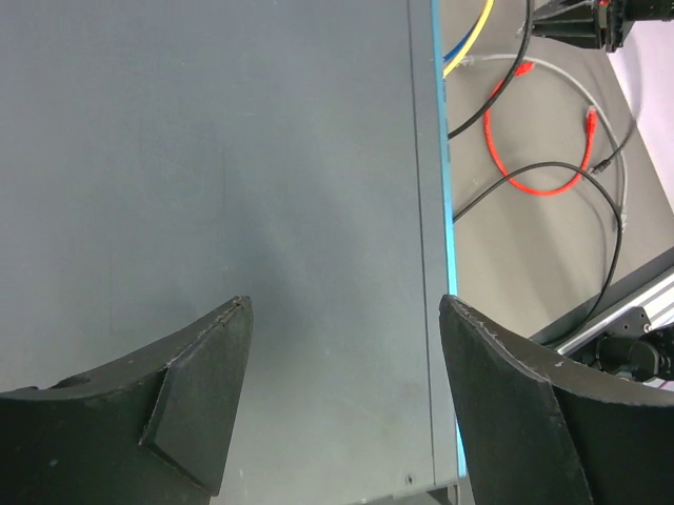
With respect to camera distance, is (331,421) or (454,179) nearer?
(331,421)

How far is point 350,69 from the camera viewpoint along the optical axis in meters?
0.218

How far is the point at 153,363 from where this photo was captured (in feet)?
0.280

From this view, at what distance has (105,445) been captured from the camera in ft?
0.196

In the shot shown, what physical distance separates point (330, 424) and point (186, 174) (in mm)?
136

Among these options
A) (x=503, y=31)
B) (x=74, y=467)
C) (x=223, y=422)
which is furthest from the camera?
(x=503, y=31)

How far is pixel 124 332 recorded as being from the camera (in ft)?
0.566

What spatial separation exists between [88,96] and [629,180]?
30.55 inches

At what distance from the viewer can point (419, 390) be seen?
215 mm

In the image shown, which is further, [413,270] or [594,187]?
[594,187]

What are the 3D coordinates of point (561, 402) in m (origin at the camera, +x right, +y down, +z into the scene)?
(0.035, 0.024, 0.066)

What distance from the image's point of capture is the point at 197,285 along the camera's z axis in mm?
184

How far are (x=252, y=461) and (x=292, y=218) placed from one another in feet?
0.373

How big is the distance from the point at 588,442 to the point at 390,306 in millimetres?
155

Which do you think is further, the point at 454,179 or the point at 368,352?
the point at 454,179

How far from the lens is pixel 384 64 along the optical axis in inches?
8.85

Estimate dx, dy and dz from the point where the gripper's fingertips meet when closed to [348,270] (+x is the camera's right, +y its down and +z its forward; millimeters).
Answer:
(2, -10, 59)

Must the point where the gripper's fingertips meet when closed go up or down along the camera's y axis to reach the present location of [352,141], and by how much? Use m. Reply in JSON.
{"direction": "up", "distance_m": 0.077}

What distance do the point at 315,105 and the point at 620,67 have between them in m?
0.728

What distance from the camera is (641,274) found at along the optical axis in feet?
2.222

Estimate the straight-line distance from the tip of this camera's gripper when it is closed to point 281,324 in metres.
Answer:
0.056

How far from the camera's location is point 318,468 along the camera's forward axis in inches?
7.64

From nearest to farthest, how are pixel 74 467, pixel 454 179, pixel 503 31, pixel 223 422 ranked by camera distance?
pixel 74 467, pixel 223 422, pixel 454 179, pixel 503 31

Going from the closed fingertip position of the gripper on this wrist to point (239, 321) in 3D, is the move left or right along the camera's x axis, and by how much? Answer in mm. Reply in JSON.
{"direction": "left", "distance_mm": 34}

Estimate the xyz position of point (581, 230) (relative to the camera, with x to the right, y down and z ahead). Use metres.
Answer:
(0.376, -0.035, 0.641)

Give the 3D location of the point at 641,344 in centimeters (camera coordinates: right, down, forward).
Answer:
(39.1, 11.9, 53.0)

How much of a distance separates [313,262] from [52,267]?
0.362 feet
